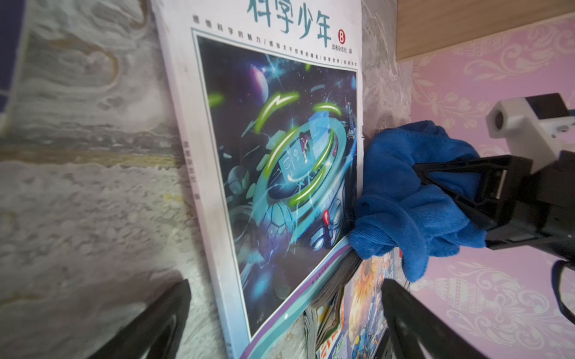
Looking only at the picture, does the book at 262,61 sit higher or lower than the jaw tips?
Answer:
higher
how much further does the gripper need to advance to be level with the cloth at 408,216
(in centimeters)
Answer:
9.3
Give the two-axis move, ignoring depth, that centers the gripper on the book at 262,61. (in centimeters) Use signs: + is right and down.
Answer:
[-1.3, -9.1]
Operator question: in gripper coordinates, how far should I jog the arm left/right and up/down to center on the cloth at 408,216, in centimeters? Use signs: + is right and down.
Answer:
[11.7, 3.0]
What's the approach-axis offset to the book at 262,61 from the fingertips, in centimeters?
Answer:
6.6
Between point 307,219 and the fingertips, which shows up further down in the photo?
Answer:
the fingertips
